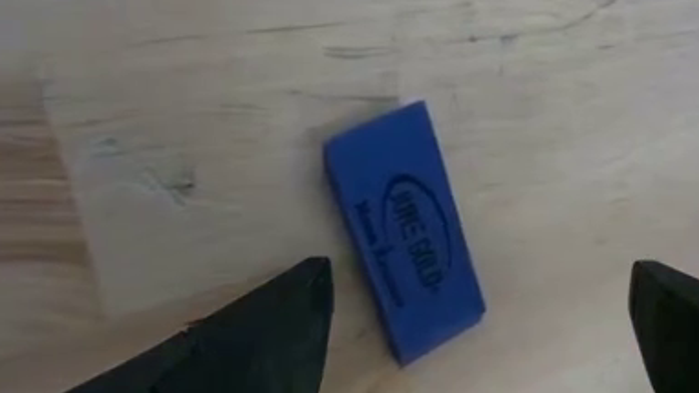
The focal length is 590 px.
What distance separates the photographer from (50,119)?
0.093 m

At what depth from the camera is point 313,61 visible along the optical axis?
0.338 ft

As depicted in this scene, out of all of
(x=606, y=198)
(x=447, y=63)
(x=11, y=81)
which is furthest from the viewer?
(x=606, y=198)

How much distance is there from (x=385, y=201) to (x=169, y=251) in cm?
3.7

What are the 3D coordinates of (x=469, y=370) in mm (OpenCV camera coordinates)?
(27, 39, 131)

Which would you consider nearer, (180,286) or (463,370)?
(180,286)

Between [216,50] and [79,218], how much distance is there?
0.034 metres

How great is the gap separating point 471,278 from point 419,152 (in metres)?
0.029

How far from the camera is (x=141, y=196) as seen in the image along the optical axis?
0.100 meters

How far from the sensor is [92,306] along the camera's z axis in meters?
0.102

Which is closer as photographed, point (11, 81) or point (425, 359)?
point (11, 81)

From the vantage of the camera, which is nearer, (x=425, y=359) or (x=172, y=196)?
(x=172, y=196)

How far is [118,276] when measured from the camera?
0.334ft

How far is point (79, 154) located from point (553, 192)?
91mm

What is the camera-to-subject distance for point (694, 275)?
0.487 ft

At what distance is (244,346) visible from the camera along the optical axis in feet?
0.245

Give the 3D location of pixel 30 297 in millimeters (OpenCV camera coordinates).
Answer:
(-49, 15, 99)

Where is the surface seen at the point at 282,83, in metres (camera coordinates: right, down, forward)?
(-0.011, -0.019, 0.102)

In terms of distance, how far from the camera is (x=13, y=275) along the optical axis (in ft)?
0.318

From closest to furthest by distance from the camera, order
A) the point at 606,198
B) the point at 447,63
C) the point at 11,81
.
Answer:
1. the point at 11,81
2. the point at 447,63
3. the point at 606,198

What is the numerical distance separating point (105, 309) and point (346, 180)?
0.146 ft

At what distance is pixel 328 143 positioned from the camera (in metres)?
0.102

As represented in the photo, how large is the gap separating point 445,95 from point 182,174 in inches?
1.95
